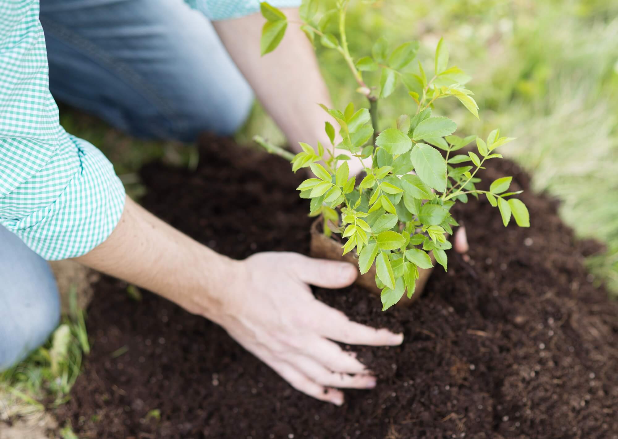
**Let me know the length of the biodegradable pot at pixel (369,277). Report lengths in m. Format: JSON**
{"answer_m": 0.115}

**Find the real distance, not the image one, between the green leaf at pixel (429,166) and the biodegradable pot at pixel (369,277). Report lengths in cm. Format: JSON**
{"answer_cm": 17.3}

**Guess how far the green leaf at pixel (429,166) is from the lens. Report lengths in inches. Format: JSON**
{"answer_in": 17.8}

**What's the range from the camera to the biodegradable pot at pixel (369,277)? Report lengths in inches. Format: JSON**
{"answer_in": 23.4}

